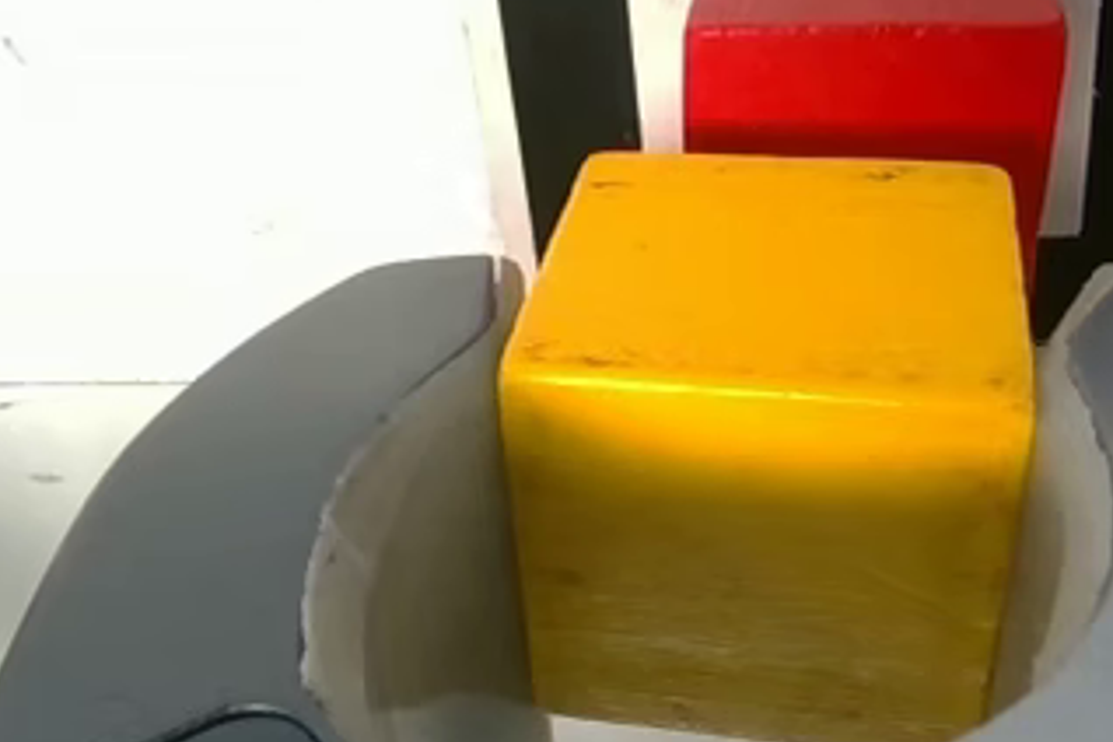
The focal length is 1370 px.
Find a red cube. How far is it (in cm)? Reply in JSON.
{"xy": [876, 64], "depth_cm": 14.4}
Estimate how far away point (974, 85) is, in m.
0.144
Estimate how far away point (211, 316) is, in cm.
23.0
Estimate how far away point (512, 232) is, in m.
0.211
